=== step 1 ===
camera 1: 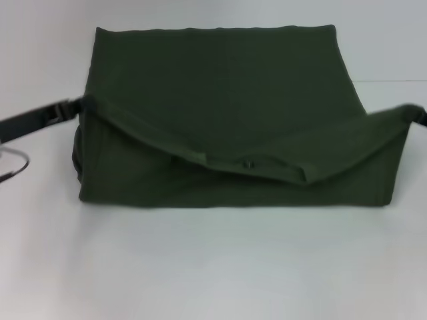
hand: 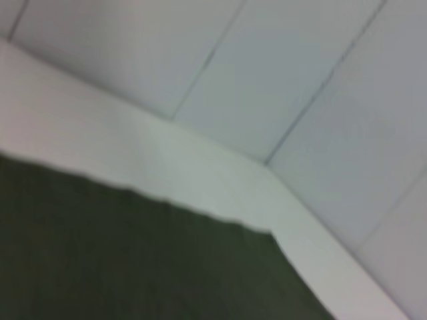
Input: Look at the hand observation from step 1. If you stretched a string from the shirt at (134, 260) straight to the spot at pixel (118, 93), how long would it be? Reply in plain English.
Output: Going straight from the shirt at (134, 260) to the spot at pixel (118, 93) covers 57.8 cm.
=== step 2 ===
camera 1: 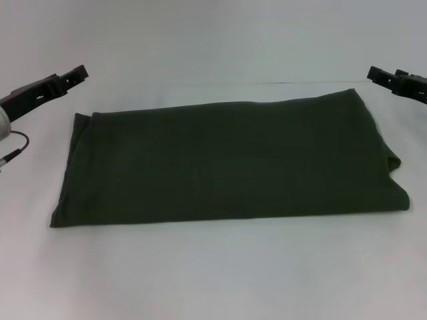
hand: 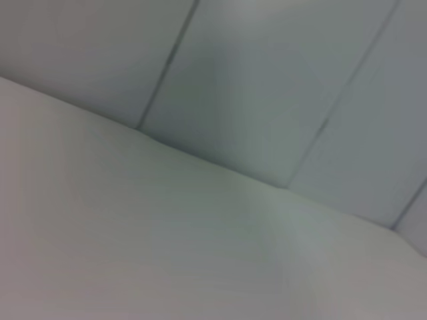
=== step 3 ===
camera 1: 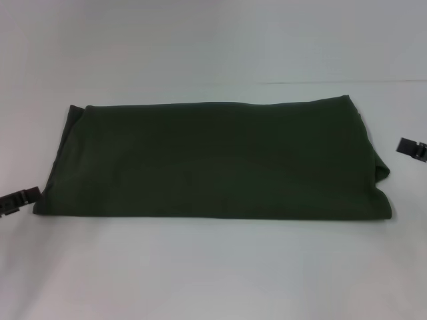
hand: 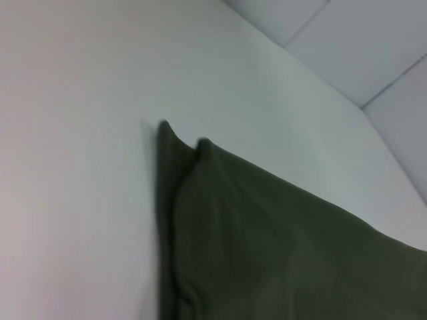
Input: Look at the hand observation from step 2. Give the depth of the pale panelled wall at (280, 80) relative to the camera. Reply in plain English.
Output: The camera sees the pale panelled wall at (280, 80) at a depth of 90.1 cm.
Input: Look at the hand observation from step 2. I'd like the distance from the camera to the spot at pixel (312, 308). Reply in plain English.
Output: Seen from the camera, the spot at pixel (312, 308) lies at a depth of 53.0 cm.
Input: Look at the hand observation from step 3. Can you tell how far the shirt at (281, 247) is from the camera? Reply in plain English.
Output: The shirt at (281, 247) has a depth from the camera of 39.6 cm.
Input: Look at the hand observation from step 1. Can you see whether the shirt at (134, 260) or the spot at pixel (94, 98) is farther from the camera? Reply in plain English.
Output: Comparing the shirt at (134, 260) with the spot at pixel (94, 98), the object at greater depth is the spot at pixel (94, 98).
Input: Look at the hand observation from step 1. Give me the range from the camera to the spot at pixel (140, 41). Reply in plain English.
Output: The range from the camera to the spot at pixel (140, 41) is 89.4 cm.
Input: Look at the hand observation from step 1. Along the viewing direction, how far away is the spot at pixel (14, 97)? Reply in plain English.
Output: In camera coordinates, the spot at pixel (14, 97) has a depth of 60.4 cm.
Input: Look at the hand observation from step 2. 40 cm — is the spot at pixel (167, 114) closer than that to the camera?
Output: nope
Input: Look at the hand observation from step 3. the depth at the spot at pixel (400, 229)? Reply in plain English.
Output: The depth of the spot at pixel (400, 229) is 75.6 cm.
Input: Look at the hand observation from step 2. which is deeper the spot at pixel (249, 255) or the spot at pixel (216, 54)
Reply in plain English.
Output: Checking the spot at pixel (249, 255) against the spot at pixel (216, 54), the farther from the camera turns out to be the spot at pixel (216, 54).
